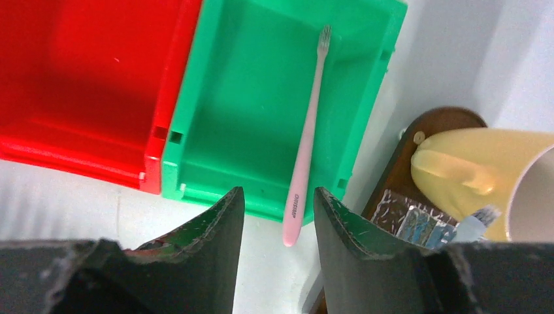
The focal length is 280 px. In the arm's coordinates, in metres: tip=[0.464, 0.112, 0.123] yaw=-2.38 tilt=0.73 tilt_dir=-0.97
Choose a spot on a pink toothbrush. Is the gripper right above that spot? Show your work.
Pink toothbrush: pixel (294, 205)
Spot straight below the gripper: (261, 158)
Offset right in the image ≈ 0.023 m
Offset up in the image ≈ -0.030 m
Image right, in the arm's axes = (cos(yaw), sin(yaw)) = (cos(-2.38), sin(-2.38)) = (-0.724, -0.690)
Image up, in the arm's axes = (-sin(yaw), cos(yaw)) = (0.690, -0.724)
Move = offset right × image right + offset up × image up = 0.023 × (-0.724, -0.690) + (-0.030) × (0.690, -0.724) = (-0.037, 0.006) m
New position = tip + move = (0.464, 0.112) + (-0.037, 0.006) = (0.427, 0.118) m
Distance to move = √((-0.037)² + 0.006²) = 0.037 m
Lined up (within 0.02 m)? 0.037 ≥ 0.02, so no
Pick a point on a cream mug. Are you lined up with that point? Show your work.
Cream mug: pixel (481, 167)
Spot straight below the gripper: (261, 158)
Offset right in the image ≈ 0.129 m
Offset up in the image ≈ 0.009 m (measured parallel to the ground, though from here the point appears below the landing spot)
Image right, in the arm's axes = (cos(yaw), sin(yaw)) = (cos(-2.38), sin(-2.38)) = (-0.724, -0.690)
Image up, in the arm's axes = (-sin(yaw), cos(yaw)) = (0.690, -0.724)
Move = offset right × image right + offset up × image up = 0.129 × (-0.724, -0.690) + 0.009 × (0.690, -0.724) = (-0.087, -0.096) m
New position = tip + move = (0.464, 0.112) + (-0.087, -0.096) = (0.377, 0.016) m
Distance to move = √((-0.087)² + (-0.096)²) = 0.130 m
Lined up (within 0.02 m)? 0.130 ≥ 0.02, so no
